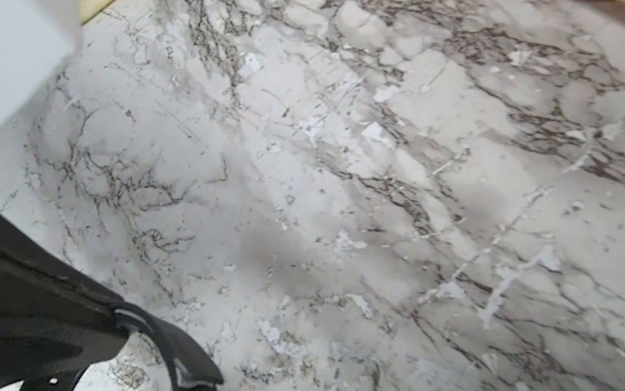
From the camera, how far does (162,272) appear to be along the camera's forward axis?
25.5 centimetres

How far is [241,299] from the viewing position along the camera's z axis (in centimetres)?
24.4

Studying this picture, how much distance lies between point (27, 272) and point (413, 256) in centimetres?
17.2

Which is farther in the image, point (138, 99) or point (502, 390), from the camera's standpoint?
point (138, 99)

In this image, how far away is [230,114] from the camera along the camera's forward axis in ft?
0.973

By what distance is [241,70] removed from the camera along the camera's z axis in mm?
311

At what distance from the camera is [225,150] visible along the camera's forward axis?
28.5cm

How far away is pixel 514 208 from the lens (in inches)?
9.92

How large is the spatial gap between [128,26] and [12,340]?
0.276 metres

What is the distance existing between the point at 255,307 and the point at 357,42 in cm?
15.6

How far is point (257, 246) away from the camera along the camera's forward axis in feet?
0.840

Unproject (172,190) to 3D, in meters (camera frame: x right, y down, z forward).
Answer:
(-0.080, -0.003, 0.277)

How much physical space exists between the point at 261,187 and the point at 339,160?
0.042 m

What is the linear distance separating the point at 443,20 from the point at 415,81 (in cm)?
4.2

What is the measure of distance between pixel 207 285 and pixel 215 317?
0.053 feet

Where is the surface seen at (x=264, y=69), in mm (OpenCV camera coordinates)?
(-31, -70, 308)

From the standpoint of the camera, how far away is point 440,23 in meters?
0.307

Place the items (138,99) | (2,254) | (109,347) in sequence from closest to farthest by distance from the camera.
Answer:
(2,254)
(109,347)
(138,99)

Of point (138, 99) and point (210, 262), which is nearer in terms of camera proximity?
point (210, 262)

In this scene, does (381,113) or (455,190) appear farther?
(381,113)

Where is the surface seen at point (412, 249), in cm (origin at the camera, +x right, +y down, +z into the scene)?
(4.3, 2.4, 24.7)

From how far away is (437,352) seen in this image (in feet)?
0.739

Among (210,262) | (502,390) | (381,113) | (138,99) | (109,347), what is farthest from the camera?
(138,99)
